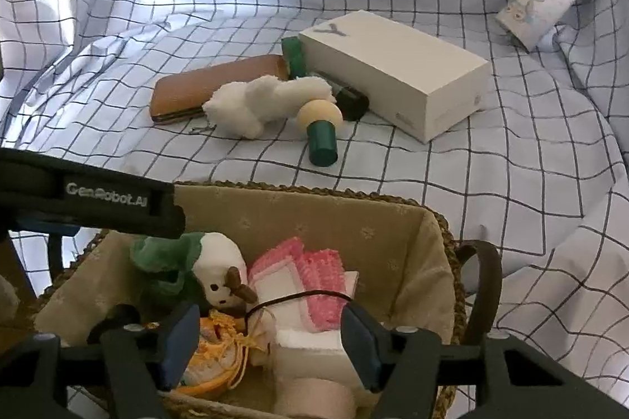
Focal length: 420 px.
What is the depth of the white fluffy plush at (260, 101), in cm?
37.0
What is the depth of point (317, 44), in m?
0.396
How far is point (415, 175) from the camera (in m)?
0.304
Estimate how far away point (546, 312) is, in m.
0.244
